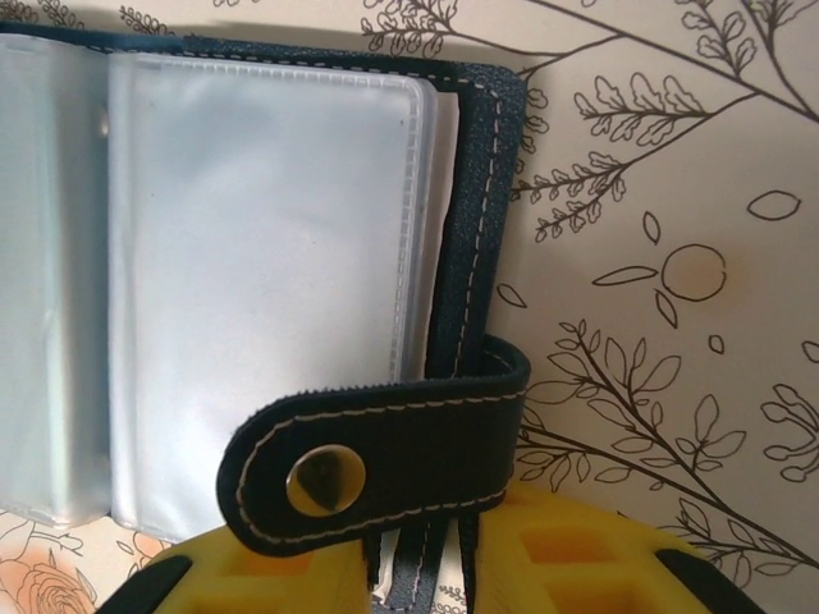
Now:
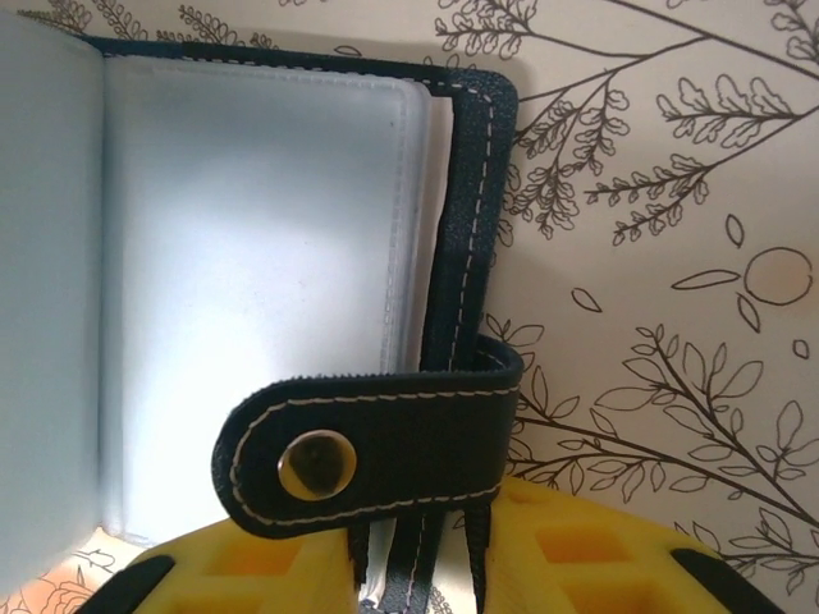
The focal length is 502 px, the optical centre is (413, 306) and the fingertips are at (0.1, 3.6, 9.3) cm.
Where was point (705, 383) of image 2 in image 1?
[626, 377]
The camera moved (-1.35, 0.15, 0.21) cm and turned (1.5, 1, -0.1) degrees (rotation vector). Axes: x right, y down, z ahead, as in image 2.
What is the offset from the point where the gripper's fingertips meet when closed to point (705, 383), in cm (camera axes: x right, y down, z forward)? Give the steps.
Same point in image 1: (626, 377)
Lens distortion: small
With the camera's turn undone = (626, 377) rotated by (-1.5, -1, 0.1) degrees = (616, 390)
Shift in x = 616 - 705 = -89 px
Pixels from centre = 616 - 413 = 203 px
Depth = (focal length × move right - pixels from centre × move ahead) / shift = (502 × (-1.35) - 203 × 0.21) / (-89) = (-677.7 - 42.63) / (-89) = -720.33 / (-89) = 8.1 cm
Right of the camera = (x - centre x) × depth / focal length = (705 - 413) × 8.1 / 502 = 4.7 cm
Down from the camera = (y - centre y) × depth / focal length = (383 - 306) × 8.1 / 502 = 1.2 cm
From the fingertips = (right, down, depth) - fingertips = (4.7, 1.2, 8.1) - (0.1, 3.6, 9.3) = (4.6, -2.4, -1.2) cm
Between the fingers? no
